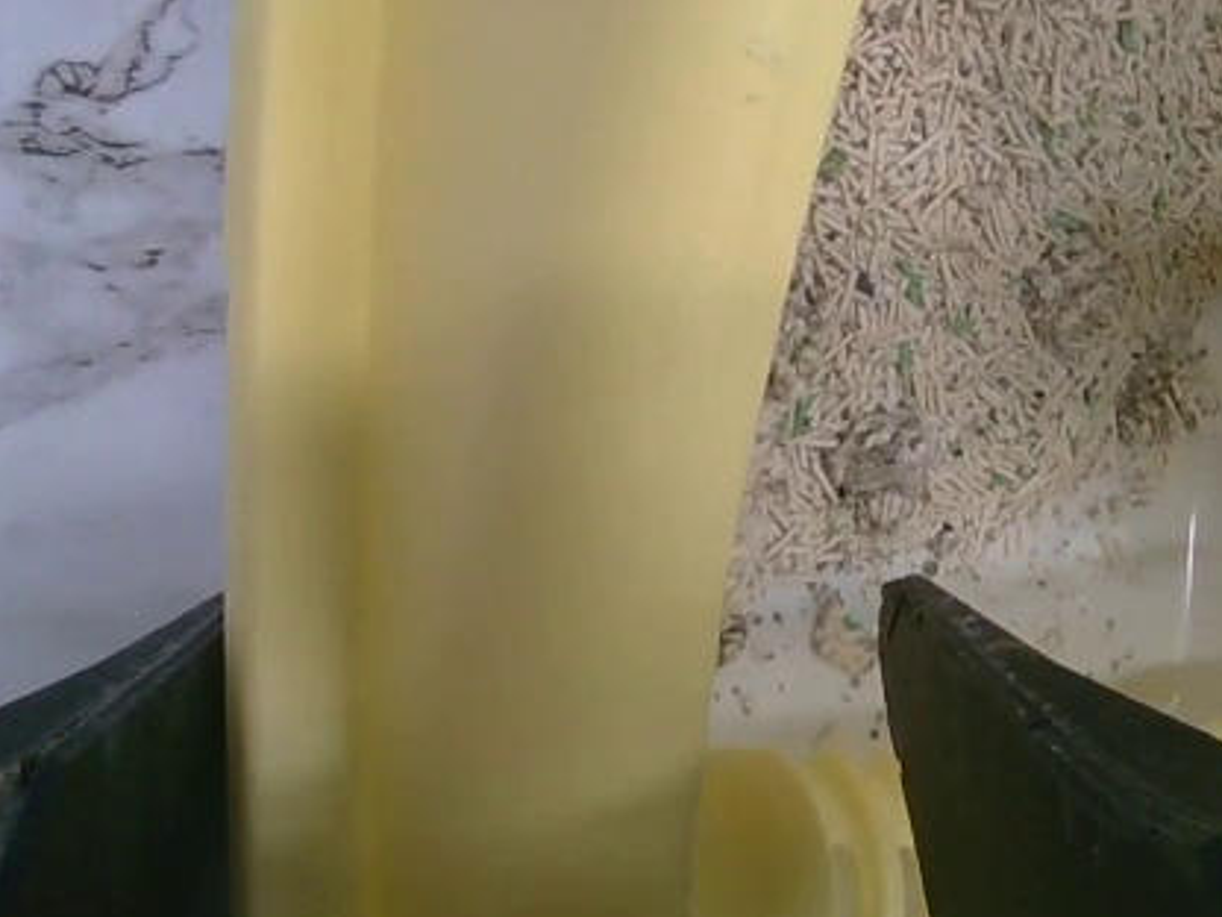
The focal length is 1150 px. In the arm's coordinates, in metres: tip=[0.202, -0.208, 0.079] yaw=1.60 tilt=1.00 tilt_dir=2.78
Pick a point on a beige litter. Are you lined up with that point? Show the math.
Beige litter: pixel (1017, 251)
Spot straight below the gripper: (412, 567)
Gap right in the picture ≈ 0.133 m
Gap up in the picture ≈ 0.066 m
Picture right, in the arm's axes = (cos(yaw), sin(yaw)) = (cos(1.60), sin(1.60)) = (-0.029, 1.000)
Picture up, in the arm's axes = (-sin(yaw), cos(yaw)) = (-1.000, -0.029)
Move = gap right × picture right + gap up × picture up = 0.133 × (-0.029, 1.000) + 0.066 × (-1.000, -0.029) = (-0.070, 0.131) m
Goal = tip + move = (0.202, -0.208) + (-0.070, 0.131) = (0.132, -0.077) m
Length of the move = √((-0.070)² + 0.131²) = 0.149 m
Lined up (within 0.02 m)? 0.149 ≥ 0.02, so no
